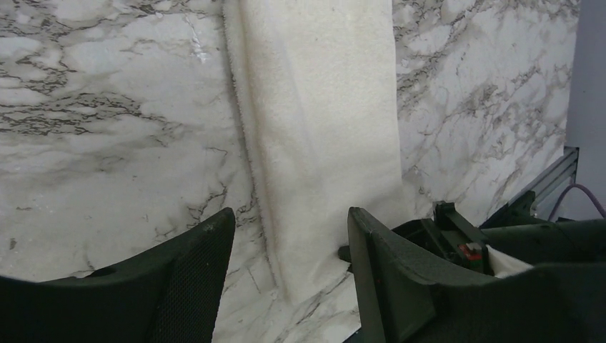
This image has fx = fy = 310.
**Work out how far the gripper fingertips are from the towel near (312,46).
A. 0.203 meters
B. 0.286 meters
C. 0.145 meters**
C. 0.145 meters

